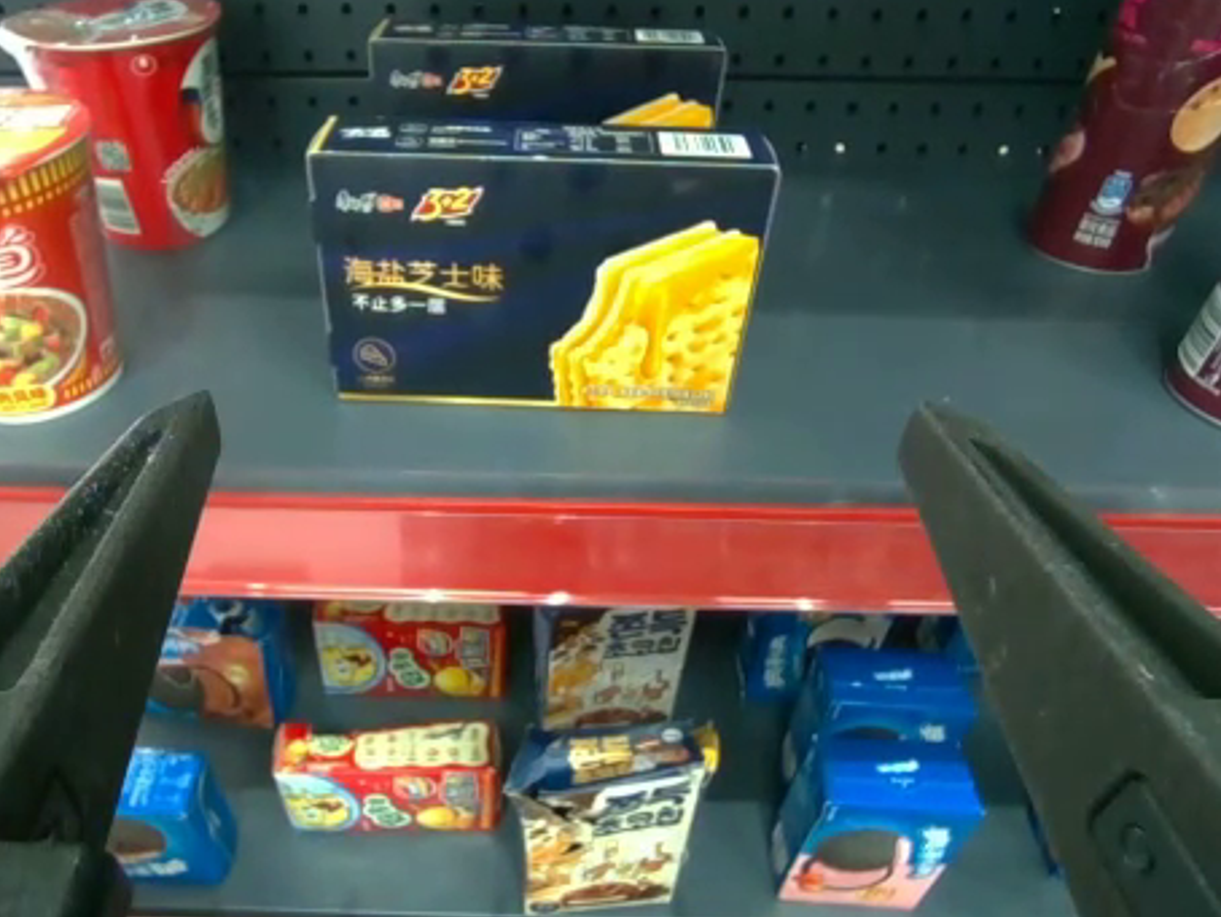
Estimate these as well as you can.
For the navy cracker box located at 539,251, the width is one hundred two millimetres.
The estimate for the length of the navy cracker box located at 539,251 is one hundred fifty-two millimetres.
